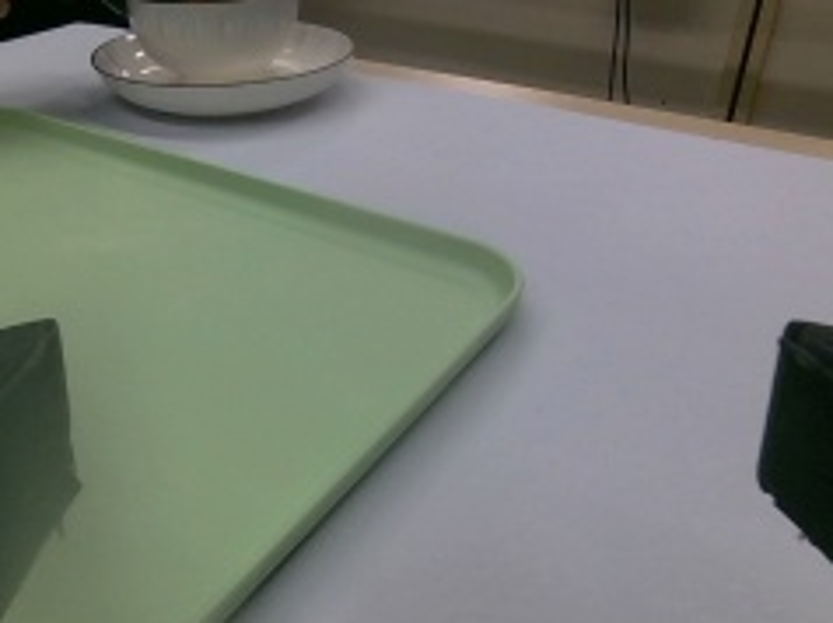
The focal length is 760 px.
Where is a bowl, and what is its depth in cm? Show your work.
Location: (218, 33)
Edge pixels: (131, 26), (295, 26)
Apparent span = 295 - 131 = 164 px
Actual span ≈ 10.6 cm
Distance = focal length × actual span / apparent span = 760 × 10.6 / 164 = 49.1 cm
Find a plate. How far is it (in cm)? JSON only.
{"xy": [250, 99], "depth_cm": 45.9}
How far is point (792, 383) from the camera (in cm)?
8.9
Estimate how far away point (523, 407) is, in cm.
24.3
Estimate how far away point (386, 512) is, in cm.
20.8
